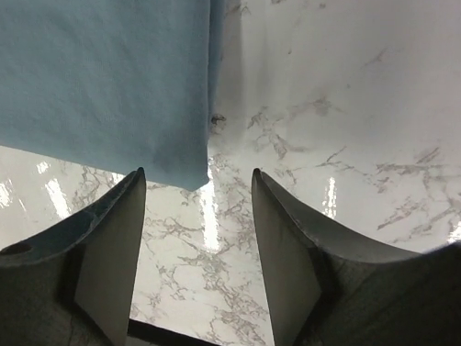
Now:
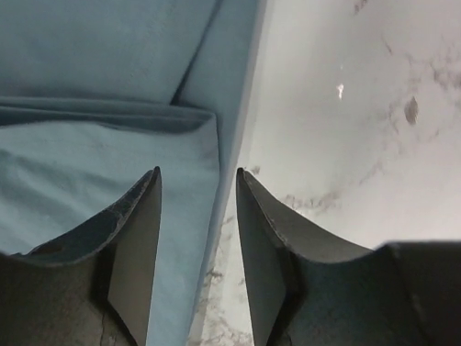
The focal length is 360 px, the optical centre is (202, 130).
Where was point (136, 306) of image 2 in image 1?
on the gripper
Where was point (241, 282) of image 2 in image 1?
[252, 122]
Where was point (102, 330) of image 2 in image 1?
on the gripper
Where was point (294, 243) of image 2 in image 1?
on the gripper
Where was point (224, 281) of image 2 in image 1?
[229, 126]
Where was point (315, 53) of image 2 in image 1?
out of view
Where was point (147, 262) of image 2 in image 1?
on the gripper
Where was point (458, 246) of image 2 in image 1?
on the gripper
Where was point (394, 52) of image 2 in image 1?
out of view
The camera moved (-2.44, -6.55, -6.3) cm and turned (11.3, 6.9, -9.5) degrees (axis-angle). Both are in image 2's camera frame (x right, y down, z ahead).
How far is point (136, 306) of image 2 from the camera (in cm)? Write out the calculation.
Same point in image 1: it moves with the camera, so can't triangulate
Depth by eye ≈ 9.2 cm
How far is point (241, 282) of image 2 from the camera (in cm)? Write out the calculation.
Same point in image 1: (252, 122)
Lens distortion: small
Without the rotation = (252, 122) rotated by (-11.3, -6.9, 9.5) degrees = (204, 198)
Shift in y = 198 − 282 = -84 px
Pixels from centre = 198 − 130 = 68 px
Depth = (focal length × move down − pixels from centre × move ahead) / shift = (360 × (-6.55) − 68 × (-6.3)) / (-84) = (-2358 − (-428.4)) / (-84) = -1929.6 / (-84) = 23.0 cm
